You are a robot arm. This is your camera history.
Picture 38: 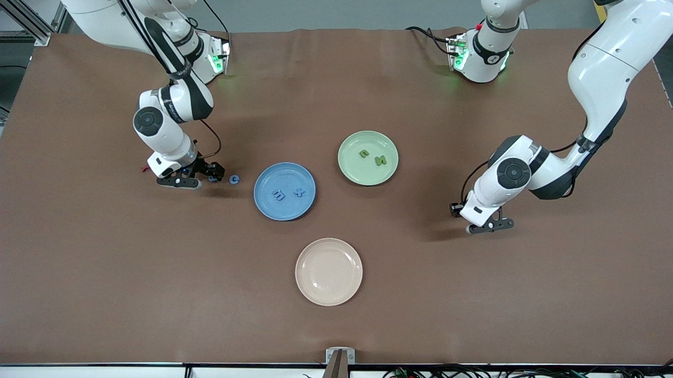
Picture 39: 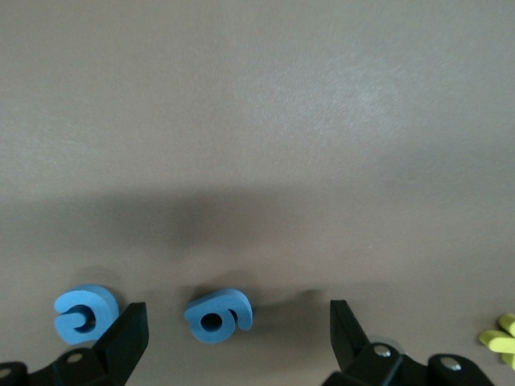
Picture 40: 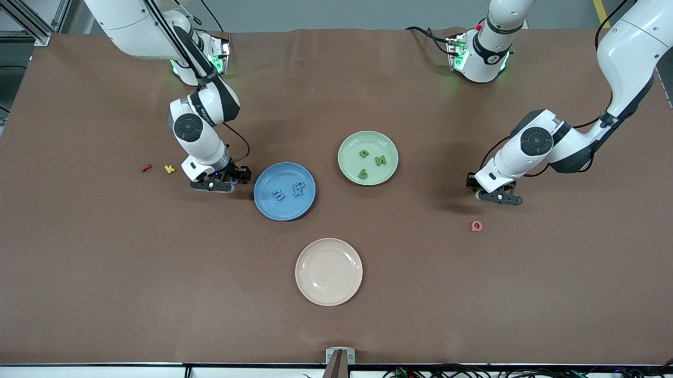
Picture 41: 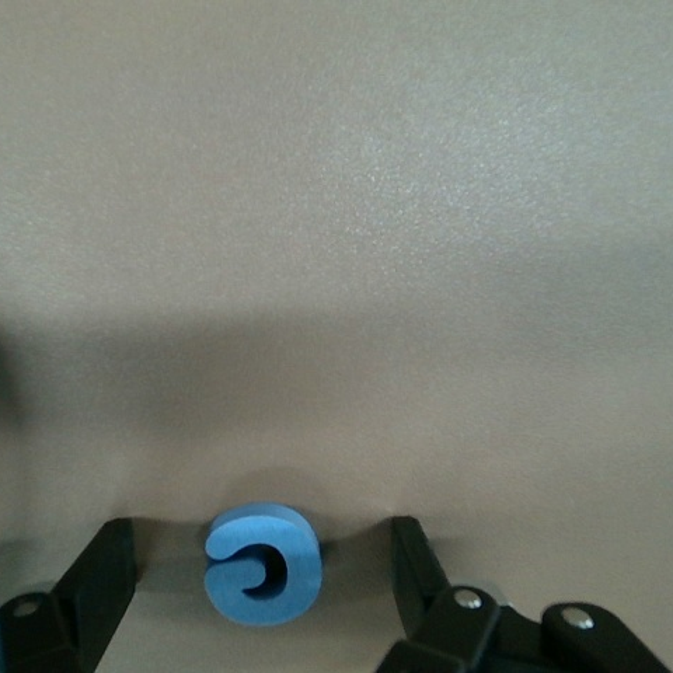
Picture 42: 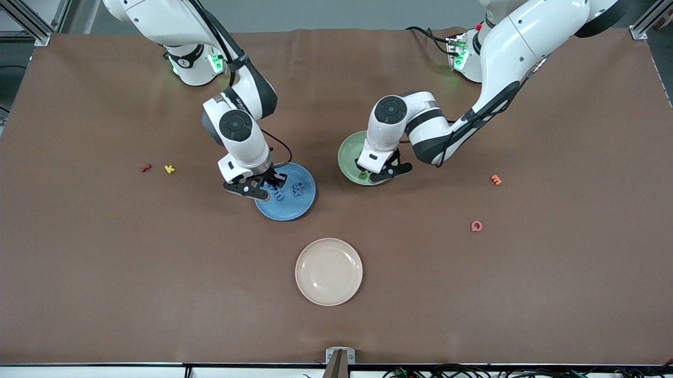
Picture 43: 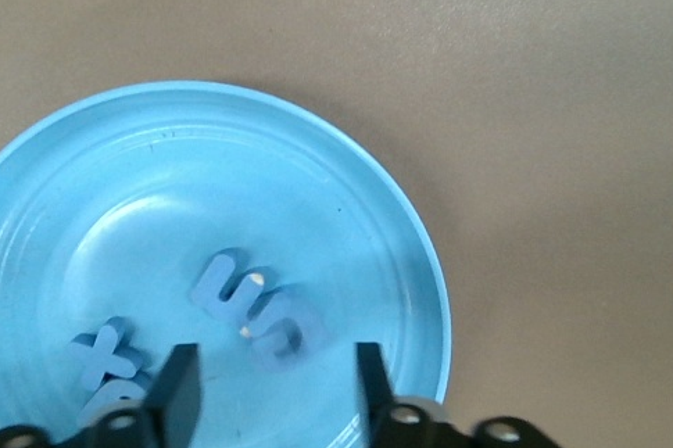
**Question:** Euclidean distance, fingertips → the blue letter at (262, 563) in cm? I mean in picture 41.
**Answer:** Close to 2.1 centimeters.

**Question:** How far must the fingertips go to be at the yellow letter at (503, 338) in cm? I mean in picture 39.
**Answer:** It's 13.6 centimeters.

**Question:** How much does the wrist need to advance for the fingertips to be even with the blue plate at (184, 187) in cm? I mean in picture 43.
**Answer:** Something like 5.8 centimeters.

